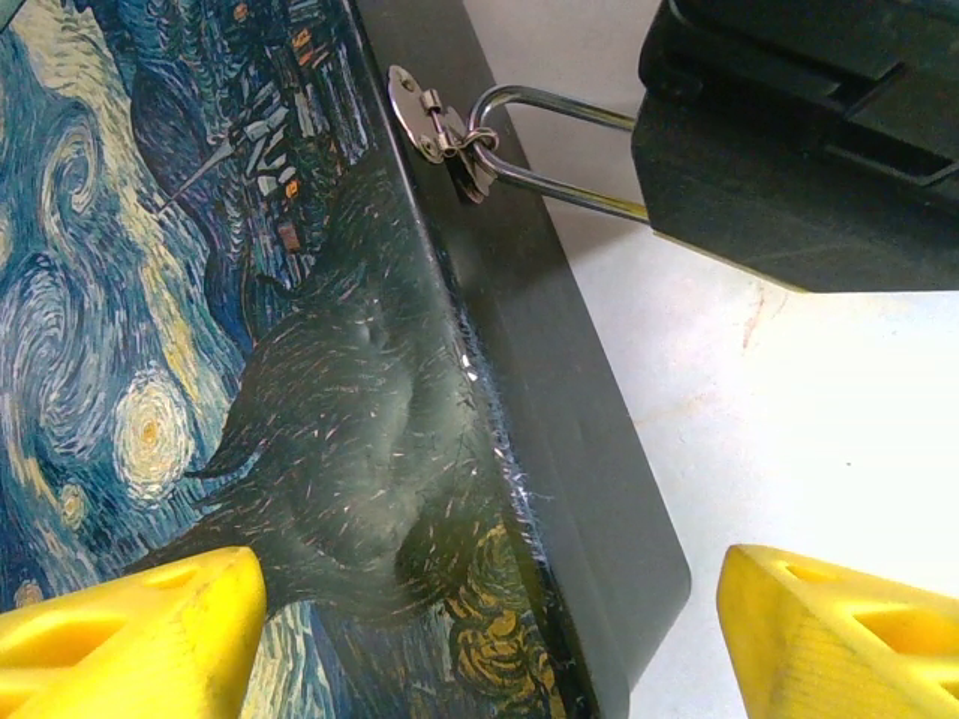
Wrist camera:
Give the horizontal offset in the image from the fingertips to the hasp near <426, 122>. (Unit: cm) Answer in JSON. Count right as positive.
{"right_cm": -1.5}
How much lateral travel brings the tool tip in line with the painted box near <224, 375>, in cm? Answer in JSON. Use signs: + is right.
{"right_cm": -6.8}
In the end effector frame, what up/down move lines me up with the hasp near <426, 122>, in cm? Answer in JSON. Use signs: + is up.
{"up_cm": 6.2}
